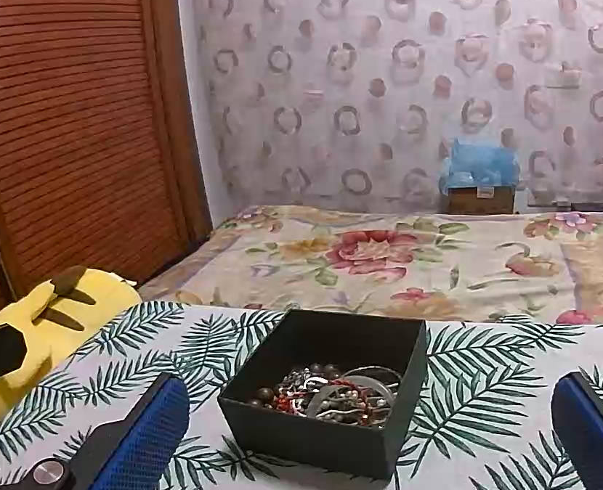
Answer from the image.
Could you work out the distance between the box seen at <325, 390> and the spot at pixel <539, 435>?
A: 0.05 m
B: 0.31 m
C: 0.17 m
D: 0.09 m
C

Could you work out the distance between the spot at pixel <533, 237> and the spot at pixel <255, 245>?
A: 0.86 m
B: 0.45 m
C: 0.23 m
A

Could you work out the distance between the spot at pixel <349, 274> and the spot at pixel <183, 244>?
A: 0.40 m
B: 0.15 m
C: 0.65 m
D: 0.24 m
C

Could you work out the distance between the spot at pixel <171, 396> and the spot at pixel <545, 169>?
A: 2.20 m
B: 3.73 m
C: 1.30 m
D: 0.77 m
A

Please determine whether the spot at pixel <349, 274> is closer to the camera than the box seen at <325, 390>.
A: Yes
B: No
B

I need to know if the spot at pixel <539, 435> is closer than 0.58 m to the camera.
A: Yes
B: No
A

Guess how far the spot at pixel <533, 237> is from the lens.
A: 0.72 m
B: 1.22 m
C: 2.06 m
B

